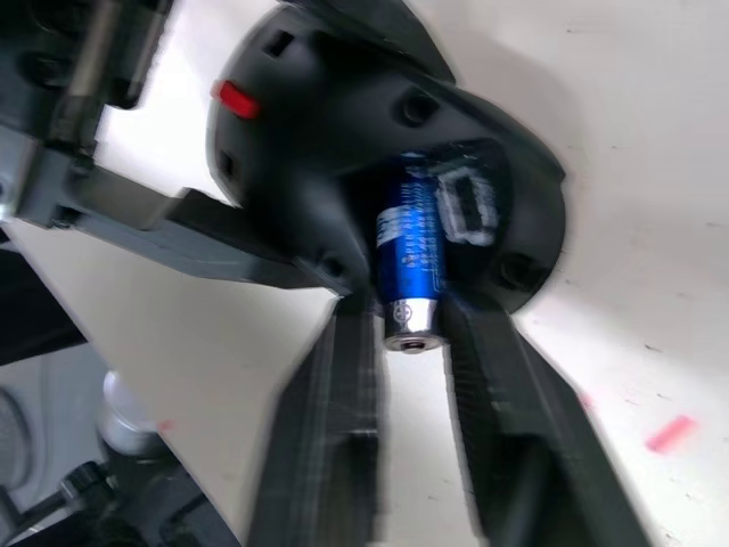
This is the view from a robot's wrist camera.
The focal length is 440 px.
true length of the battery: 4cm.
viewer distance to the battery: 10cm.
